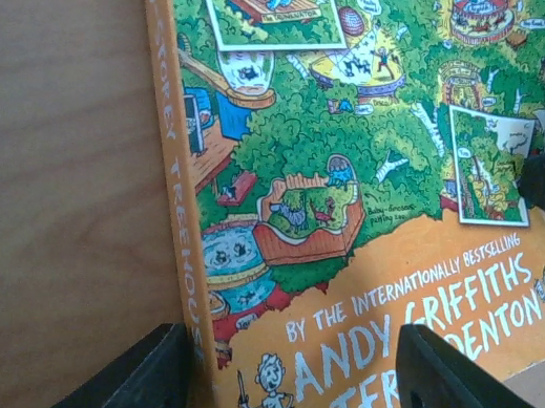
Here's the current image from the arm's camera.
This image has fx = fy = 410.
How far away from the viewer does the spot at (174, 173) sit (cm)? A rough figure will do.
Roughly 10 cm
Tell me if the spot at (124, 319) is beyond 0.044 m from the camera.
Yep
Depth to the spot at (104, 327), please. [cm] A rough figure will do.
Roughly 9 cm
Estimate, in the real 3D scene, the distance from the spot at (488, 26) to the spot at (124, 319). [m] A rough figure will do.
Roughly 0.14 m
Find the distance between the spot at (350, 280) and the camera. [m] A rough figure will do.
Roughly 0.10 m
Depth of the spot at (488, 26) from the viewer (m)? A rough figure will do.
Roughly 0.13 m
